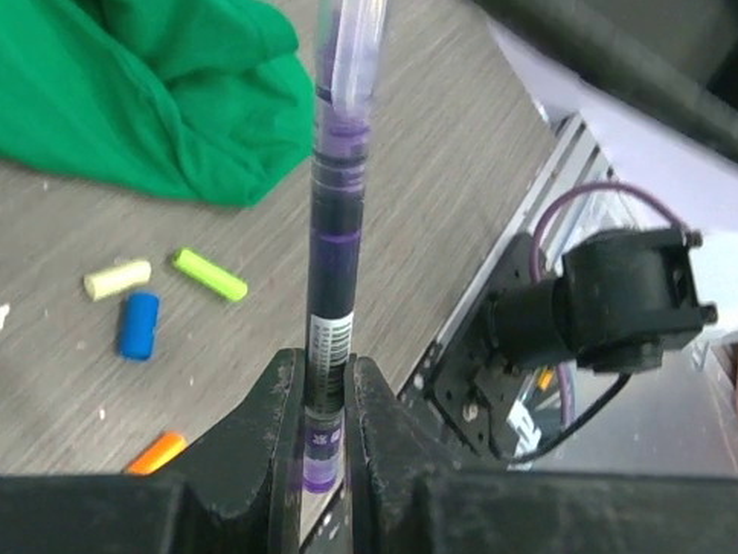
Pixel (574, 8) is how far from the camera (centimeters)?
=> 9.7 cm
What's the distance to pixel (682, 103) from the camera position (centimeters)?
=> 10.8 cm
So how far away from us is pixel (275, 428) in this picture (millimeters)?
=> 98 mm
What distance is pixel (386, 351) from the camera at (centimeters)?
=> 43.4 cm
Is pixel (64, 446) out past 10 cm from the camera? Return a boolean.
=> True
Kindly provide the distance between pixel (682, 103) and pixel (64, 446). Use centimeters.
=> 27.4 cm
